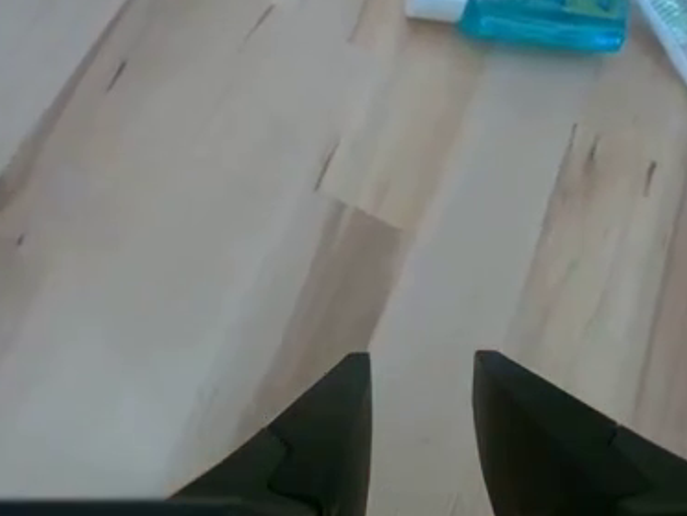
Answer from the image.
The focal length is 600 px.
The distance between the lens and point x=115, y=168 is 203 millimetres.
The distance between the lens and point x=48, y=415 is 177 millimetres.
The distance between the lens and point x=277, y=281 is 201 millimetres.
The distance between the lens and point x=641, y=61 is 258 millimetres.
